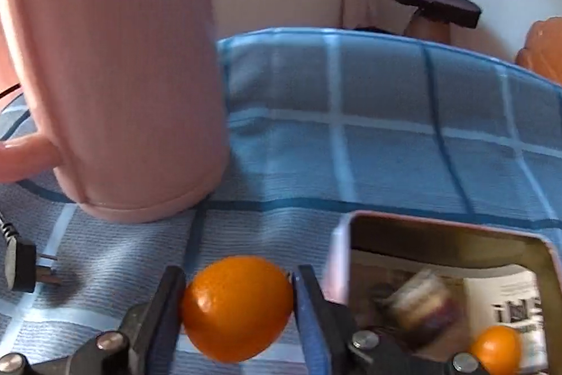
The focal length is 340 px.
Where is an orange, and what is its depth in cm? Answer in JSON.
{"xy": [236, 305], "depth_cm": 10.6}
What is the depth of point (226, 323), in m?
0.104
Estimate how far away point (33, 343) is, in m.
0.156
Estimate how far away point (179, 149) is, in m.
0.215
